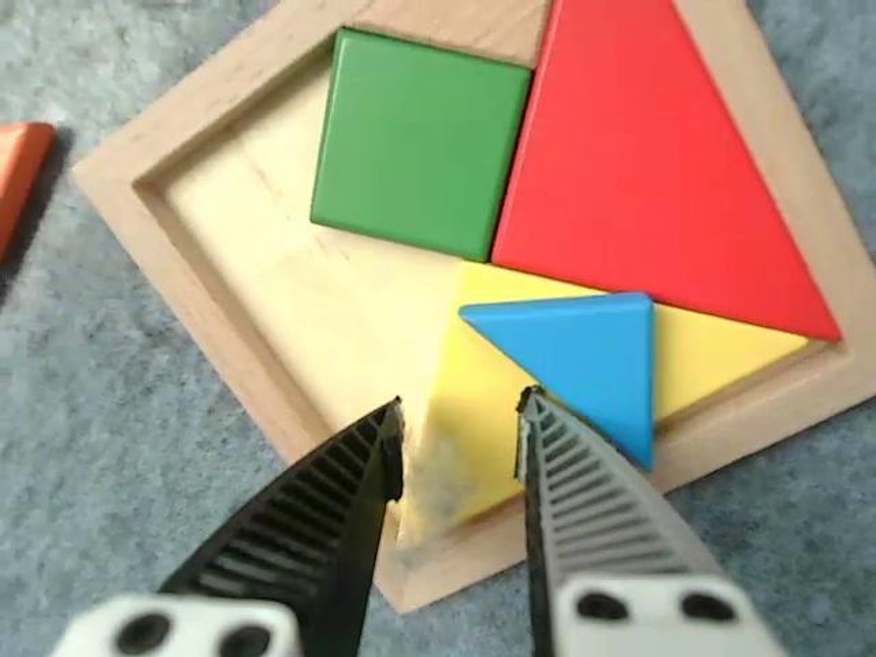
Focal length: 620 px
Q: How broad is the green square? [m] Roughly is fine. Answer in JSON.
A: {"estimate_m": 0.03}
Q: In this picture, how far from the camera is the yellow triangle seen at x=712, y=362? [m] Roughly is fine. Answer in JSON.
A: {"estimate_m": 0.12}
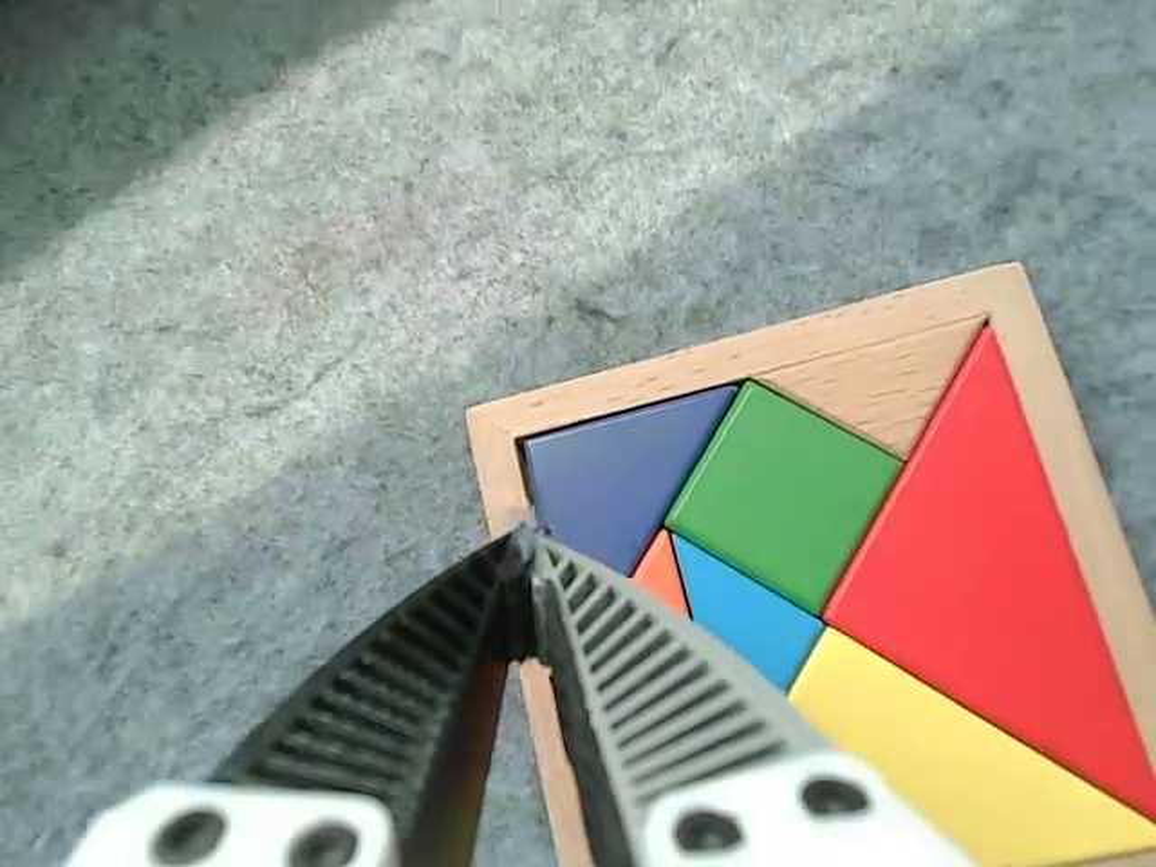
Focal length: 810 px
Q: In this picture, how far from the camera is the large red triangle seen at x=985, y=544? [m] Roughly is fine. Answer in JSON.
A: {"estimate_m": 0.16}
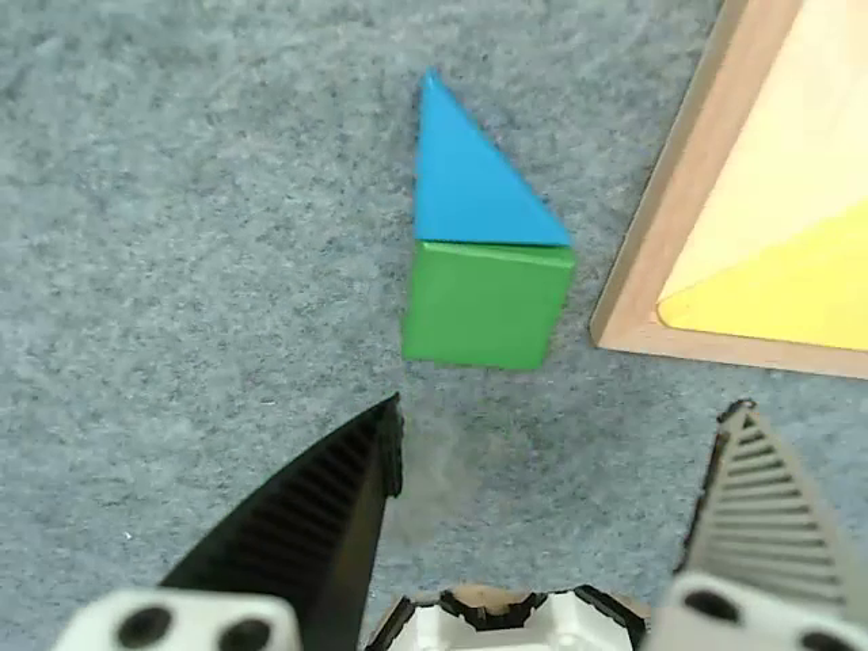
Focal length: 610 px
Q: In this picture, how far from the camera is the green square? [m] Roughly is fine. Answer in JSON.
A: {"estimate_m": 0.14}
